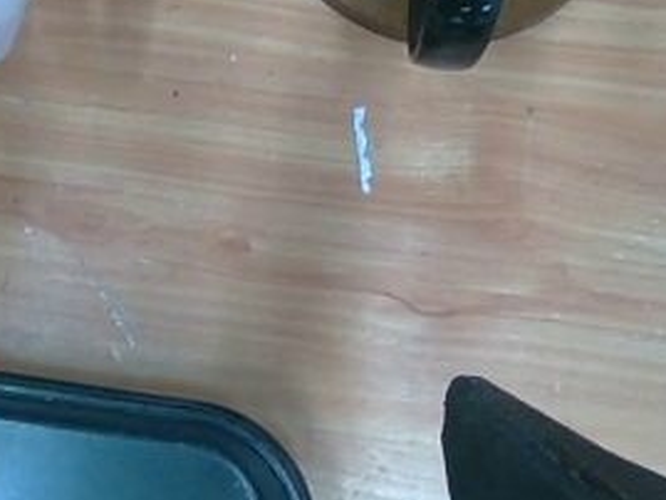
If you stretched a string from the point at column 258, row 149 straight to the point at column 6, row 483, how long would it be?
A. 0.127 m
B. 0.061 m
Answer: A
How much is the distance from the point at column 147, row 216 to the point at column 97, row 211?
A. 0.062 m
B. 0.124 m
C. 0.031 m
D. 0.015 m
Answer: D
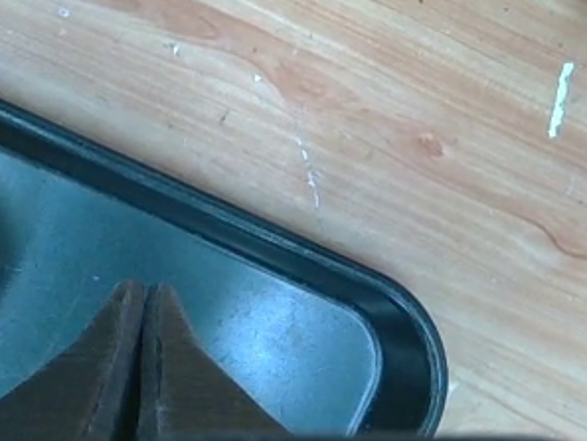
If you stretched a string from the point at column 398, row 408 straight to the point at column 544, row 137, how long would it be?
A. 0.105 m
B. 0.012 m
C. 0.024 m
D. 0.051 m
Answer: A
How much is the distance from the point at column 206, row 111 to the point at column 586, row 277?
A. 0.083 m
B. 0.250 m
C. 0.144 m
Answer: C
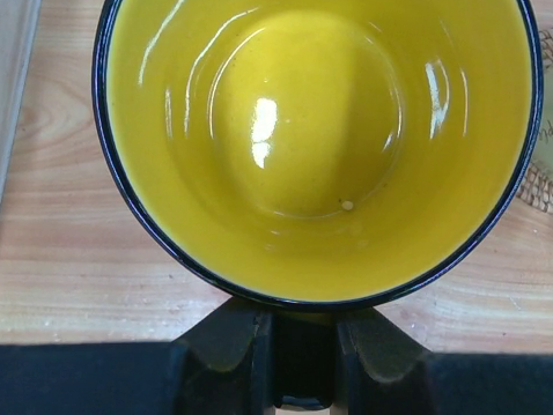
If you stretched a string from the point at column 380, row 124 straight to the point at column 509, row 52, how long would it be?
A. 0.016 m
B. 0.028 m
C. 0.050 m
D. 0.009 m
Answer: C
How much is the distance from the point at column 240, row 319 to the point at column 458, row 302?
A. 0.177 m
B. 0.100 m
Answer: A
